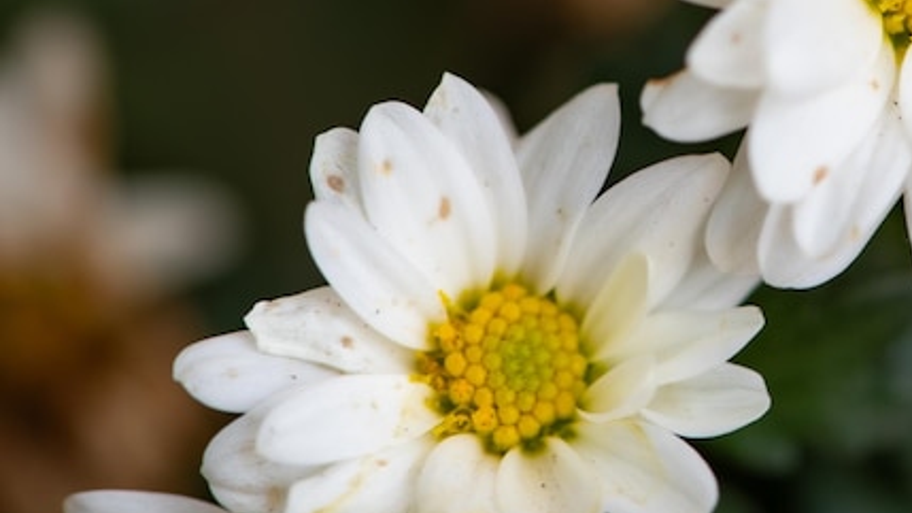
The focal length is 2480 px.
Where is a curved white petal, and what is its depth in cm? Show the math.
Pixel: (564, 175)
Opposite edges: (534, 286), (594, 86)
Apparent span = sqrt((594 - 534)**2 + (286 - 86)**2) = 209 px
Physical span ~ 1.4 cm
Distance = focal length * physical span / apparent span = 2480 * 1.4 / 209 = 16.6 cm
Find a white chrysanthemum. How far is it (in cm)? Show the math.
Pixel: (487, 341)
Opposite edges: (203, 401), (751, 282)
Apparent span = sqrt((751 - 203)**2 + (401 - 282)**2) = 561 px
Physical span ~ 3.7 cm
Distance = focal length * physical span / apparent span = 2480 * 3.7 / 561 = 16.4 cm
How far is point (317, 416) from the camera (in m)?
0.159
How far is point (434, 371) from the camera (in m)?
0.167
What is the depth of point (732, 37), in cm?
15.6
